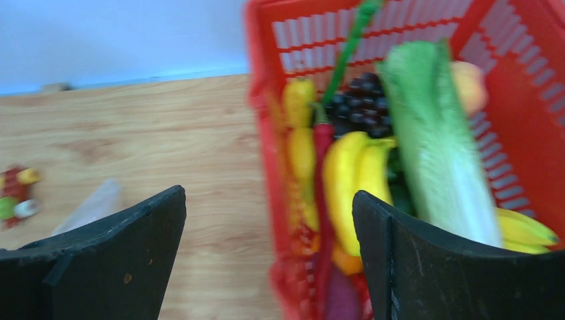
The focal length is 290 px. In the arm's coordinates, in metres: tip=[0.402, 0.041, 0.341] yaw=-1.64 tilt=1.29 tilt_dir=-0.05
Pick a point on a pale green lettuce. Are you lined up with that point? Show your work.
Pale green lettuce: at (426, 133)
Going straight down, the gripper lands at: (283, 226)
Offset right in the image ≈ 0.156 m
Offset up in the image ≈ 0.110 m
Image right, in the arm's axes = (cos(yaw), sin(yaw)) = (cos(-1.64), sin(-1.64)) = (-0.069, -0.998)
Image up, in the arm's axes = (-sin(yaw), cos(yaw)) = (0.998, -0.069)
Move = offset right * image right + offset up * image up = 0.156 * (-0.069, -0.998) + 0.110 * (0.998, -0.069) = (0.099, -0.163) m
Goal = tip + move = (0.402, 0.041) + (0.099, -0.163) = (0.501, -0.122) m
Distance to move = sqrt(0.099^2 + (-0.163)^2) = 0.191 m
Lined up (within 0.02 m)? 0.191 >= 0.02, so no
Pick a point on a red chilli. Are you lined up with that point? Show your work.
Red chilli: at (322, 153)
Going straight down, the gripper lands at: (283, 226)
Offset right in the image ≈ 0.042 m
Offset up in the image ≈ 0.107 m
Image right, in the arm's axes = (cos(yaw), sin(yaw)) = (cos(-1.64), sin(-1.64)) = (-0.069, -0.998)
Image up, in the arm's axes = (-sin(yaw), cos(yaw)) = (0.998, -0.069)
Move = offset right * image right + offset up * image up = 0.042 * (-0.069, -0.998) + 0.107 * (0.998, -0.069) = (0.104, -0.049) m
Goal = tip + move = (0.402, 0.041) + (0.104, -0.049) = (0.506, -0.008) m
Distance to move = sqrt(0.104^2 + (-0.049)^2) = 0.115 m
Lined up (within 0.02 m)? 0.115 >= 0.02, so no
